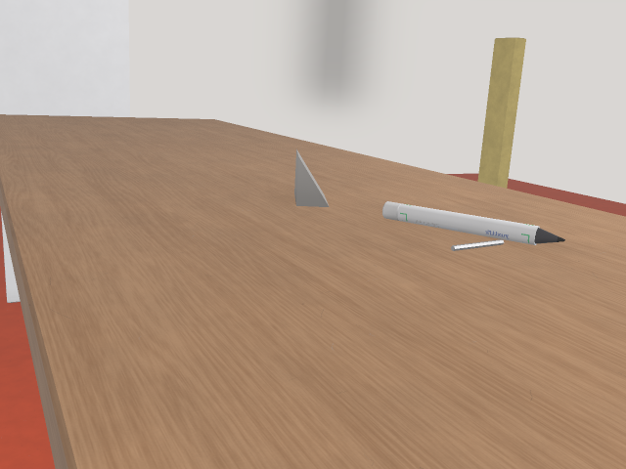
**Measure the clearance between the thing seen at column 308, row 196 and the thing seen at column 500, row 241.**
15 centimeters

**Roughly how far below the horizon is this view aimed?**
14°

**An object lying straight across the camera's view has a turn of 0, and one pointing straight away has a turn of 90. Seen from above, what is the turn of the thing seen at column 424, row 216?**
33°

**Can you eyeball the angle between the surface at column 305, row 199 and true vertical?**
0°

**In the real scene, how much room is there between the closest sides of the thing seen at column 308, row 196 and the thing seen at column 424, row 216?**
6 centimeters

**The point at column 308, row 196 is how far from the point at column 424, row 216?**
11 centimeters

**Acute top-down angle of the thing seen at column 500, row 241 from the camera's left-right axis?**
32°

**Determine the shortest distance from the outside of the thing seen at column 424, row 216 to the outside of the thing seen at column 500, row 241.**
1 centimeter

